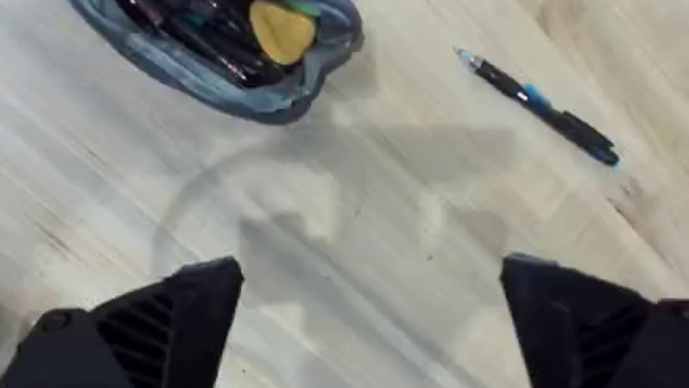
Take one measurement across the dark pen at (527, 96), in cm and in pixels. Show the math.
Actual size ≈ 14.4 cm
Endpoints: (457, 48), (618, 159)
Size in pixels = √((618 − 457)² + (159 − 48)²) = 196 px
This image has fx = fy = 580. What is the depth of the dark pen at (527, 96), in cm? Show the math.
Depth = focal length × actual size / size in pixels = 580 × 14.4 / 196 = 42.6 cm
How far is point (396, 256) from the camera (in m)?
0.42
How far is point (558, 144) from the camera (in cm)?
42.3
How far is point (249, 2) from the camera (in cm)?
34.6
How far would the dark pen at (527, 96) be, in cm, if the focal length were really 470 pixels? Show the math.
Depth = focal length × actual size / size in pixels = 470 × 14.4 / 196 = 34.5 cm
